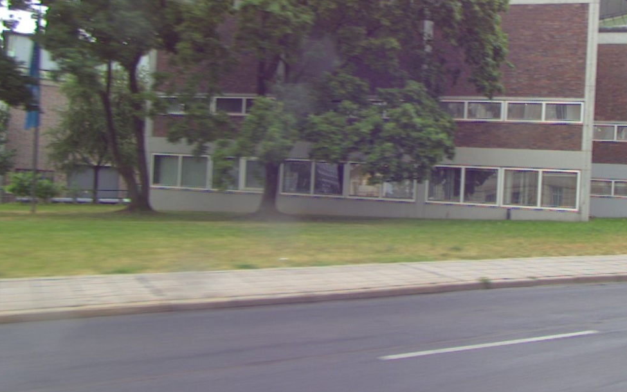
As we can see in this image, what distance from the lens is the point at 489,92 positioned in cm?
2302

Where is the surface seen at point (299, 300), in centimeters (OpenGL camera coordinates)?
(-19, -147, -935)

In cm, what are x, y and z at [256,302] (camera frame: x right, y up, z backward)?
(-76, -141, -878)

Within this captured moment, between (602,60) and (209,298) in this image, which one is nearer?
(209,298)

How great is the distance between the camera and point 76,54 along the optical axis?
757 inches

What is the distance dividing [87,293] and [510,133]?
22.3m

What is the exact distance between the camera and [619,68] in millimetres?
32139

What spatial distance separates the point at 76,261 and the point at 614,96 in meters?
29.8

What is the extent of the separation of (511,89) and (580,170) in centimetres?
450

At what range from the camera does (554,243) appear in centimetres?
1560

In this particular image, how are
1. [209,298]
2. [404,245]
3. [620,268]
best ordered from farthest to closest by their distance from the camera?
[404,245] → [620,268] → [209,298]

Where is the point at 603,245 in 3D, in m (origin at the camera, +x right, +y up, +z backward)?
(7.57, -1.24, -15.91)

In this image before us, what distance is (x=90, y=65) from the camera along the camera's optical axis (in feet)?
63.4

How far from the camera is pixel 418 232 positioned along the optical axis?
627 inches

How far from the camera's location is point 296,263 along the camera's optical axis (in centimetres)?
1162

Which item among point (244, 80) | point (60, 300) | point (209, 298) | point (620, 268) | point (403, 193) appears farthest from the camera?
point (244, 80)

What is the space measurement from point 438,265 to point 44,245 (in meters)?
7.16

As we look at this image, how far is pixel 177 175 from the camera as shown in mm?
32824

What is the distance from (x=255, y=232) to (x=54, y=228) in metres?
4.16

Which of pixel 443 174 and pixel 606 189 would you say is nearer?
pixel 443 174

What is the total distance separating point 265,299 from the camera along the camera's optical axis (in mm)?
9239

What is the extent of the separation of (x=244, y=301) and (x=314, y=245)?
15.2 feet
